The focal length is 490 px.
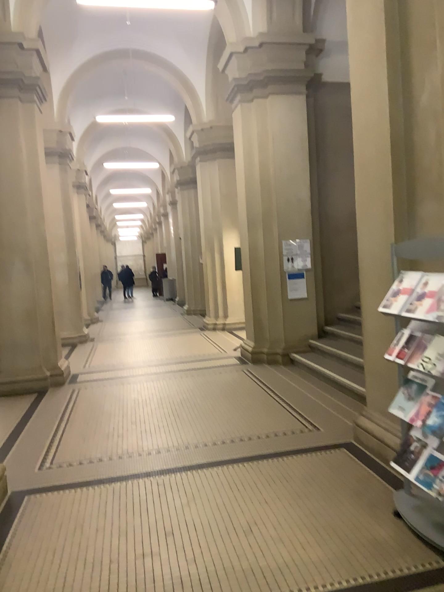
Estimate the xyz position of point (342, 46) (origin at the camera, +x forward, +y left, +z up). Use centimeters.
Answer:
(388, -96, 193)

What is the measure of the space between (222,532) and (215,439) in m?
1.44

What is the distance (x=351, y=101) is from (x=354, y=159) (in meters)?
0.41

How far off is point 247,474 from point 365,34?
320 cm

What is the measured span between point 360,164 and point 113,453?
3.02m

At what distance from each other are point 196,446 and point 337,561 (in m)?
1.83

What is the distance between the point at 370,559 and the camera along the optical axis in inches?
97.1

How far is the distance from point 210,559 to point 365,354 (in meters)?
2.07

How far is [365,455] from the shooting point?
3723 millimetres

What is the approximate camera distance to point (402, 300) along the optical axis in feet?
8.65

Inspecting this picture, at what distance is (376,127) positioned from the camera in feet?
11.5

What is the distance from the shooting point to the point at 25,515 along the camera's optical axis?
121 inches

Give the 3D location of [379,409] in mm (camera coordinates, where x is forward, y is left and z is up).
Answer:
(3818, -1232, -933)

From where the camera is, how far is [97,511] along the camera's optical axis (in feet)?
10.2

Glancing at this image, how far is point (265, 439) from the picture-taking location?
417 cm

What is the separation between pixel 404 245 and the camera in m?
2.86

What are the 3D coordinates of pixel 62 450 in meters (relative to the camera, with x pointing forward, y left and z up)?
(4.16, 1.35, -1.37)

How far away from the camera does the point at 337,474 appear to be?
3.44 metres
